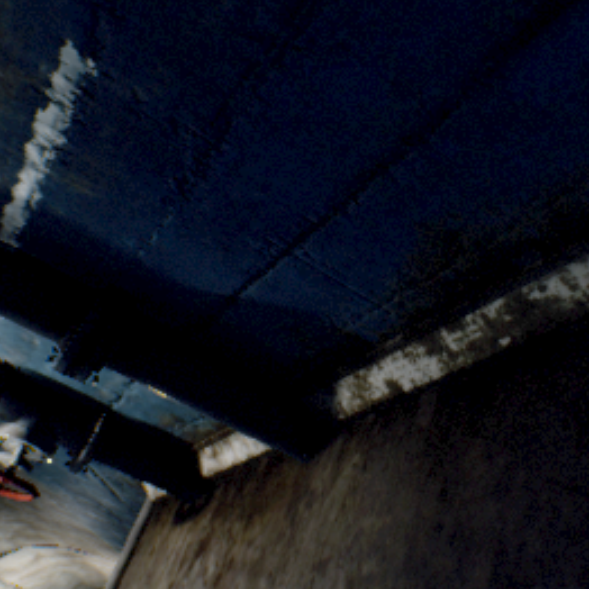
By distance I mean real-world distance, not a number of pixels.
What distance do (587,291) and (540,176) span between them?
0.33m

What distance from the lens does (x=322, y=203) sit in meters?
1.78

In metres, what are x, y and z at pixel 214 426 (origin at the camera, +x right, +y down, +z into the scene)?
(-0.33, 0.57, 3.44)

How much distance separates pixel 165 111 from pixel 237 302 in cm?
81

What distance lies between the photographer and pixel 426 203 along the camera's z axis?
1637mm

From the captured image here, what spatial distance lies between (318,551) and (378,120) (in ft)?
4.81

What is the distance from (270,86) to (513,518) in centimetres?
107

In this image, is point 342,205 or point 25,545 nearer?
point 342,205

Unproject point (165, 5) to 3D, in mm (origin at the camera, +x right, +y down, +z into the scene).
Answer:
(-247, -573, 1421)

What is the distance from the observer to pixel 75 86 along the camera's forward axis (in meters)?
1.74

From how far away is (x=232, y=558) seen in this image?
3.01m

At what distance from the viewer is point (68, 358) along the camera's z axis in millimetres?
2509

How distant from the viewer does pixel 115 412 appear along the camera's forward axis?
3717mm

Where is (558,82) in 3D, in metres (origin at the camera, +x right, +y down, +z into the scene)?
(0.48, -0.39, 1.22)

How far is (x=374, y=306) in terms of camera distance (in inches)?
82.8

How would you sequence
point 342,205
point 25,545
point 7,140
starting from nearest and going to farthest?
point 342,205, point 7,140, point 25,545

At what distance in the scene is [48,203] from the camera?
2.24m

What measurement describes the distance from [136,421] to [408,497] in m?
2.02

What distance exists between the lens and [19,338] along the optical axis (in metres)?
3.29

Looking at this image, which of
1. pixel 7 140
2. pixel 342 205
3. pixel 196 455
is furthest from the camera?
pixel 196 455

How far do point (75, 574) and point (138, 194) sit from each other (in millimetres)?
7330

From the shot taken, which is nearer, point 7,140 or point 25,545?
point 7,140
